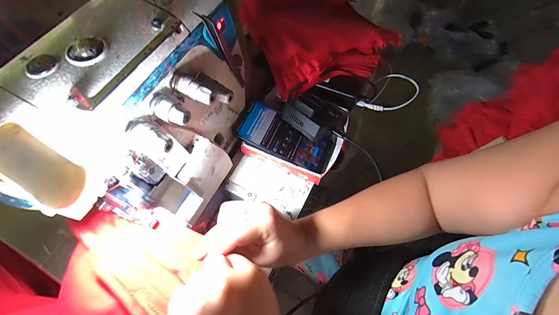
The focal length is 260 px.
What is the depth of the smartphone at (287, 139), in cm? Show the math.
Opposite edges: (242, 121), (335, 160)
Real size parallel to the image plane ~ 16.9 cm
Size in the image = sqrt((335 - 242)**2 + (160 - 121)**2) = 101 px
Depth = focal length * real size / size in the image = 260 * 16.9 / 101 = 43.5 cm
